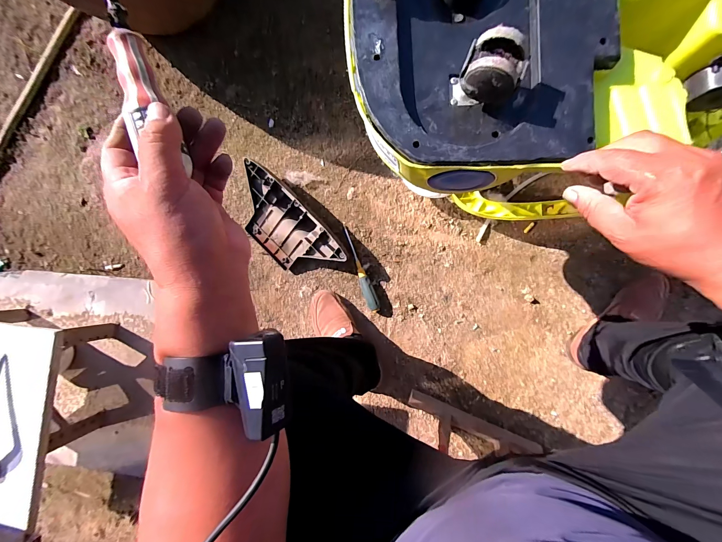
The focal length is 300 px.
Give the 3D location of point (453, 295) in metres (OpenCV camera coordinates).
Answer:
(0.226, 0.061, 0.743)

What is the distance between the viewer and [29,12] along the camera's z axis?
2.498ft

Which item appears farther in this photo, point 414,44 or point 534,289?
point 534,289

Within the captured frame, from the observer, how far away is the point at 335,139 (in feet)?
2.51

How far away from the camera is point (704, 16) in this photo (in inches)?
13.31

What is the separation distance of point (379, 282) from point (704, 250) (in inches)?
22.91

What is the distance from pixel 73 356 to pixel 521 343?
108.7 cm

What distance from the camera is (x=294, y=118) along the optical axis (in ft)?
2.54

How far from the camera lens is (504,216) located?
67.2 centimetres

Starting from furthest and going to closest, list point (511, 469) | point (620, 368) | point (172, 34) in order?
point (172, 34), point (620, 368), point (511, 469)

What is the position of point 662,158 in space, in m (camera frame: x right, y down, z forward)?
(0.221, -0.082, 0.223)

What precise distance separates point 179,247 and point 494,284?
0.69 metres

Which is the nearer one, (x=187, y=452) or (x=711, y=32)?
(x=187, y=452)

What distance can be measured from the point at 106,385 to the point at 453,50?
102.8 cm

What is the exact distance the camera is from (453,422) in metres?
0.70

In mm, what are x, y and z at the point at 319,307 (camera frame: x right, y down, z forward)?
(-99, 88, 735)

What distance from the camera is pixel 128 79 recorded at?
0.712ft

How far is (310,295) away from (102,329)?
51.7cm

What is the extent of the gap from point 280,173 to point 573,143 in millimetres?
631

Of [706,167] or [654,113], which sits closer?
[706,167]

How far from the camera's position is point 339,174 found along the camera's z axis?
0.77 metres

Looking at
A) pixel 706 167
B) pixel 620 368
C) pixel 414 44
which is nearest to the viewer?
pixel 706 167

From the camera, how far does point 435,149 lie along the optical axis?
32.4 centimetres
